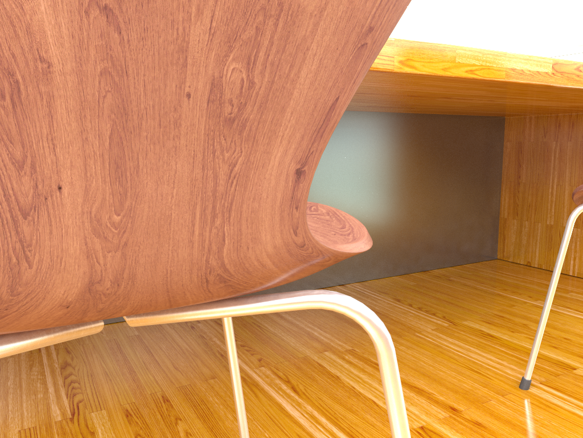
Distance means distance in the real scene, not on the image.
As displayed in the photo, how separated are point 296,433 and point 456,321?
2.16ft

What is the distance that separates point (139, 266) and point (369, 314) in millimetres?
147

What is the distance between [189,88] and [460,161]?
1758mm

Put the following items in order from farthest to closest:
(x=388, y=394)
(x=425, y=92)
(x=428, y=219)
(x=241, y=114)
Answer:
(x=428, y=219)
(x=425, y=92)
(x=388, y=394)
(x=241, y=114)

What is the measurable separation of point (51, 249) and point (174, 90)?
88 mm

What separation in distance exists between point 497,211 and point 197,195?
76.3 inches

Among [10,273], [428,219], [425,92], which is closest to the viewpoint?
[10,273]

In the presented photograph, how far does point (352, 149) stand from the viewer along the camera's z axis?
1604 mm

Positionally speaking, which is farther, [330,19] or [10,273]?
[330,19]

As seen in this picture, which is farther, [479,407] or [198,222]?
[479,407]

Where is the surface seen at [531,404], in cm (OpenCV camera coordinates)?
(42, 33, 89)

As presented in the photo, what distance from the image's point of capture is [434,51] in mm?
771

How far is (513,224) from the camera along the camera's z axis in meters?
1.94

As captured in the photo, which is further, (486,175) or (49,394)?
(486,175)

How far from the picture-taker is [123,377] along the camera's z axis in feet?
3.28

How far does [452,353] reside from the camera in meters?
1.11

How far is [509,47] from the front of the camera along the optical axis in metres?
9.94

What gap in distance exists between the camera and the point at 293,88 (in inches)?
10.1

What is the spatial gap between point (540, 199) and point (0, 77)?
1.93m

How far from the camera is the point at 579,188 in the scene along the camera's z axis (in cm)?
87

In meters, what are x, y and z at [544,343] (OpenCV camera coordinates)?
(0.58, 0.29, 1.16)

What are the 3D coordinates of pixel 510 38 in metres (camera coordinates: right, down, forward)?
(4.30, -3.54, 9.93)

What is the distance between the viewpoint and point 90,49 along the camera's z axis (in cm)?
20
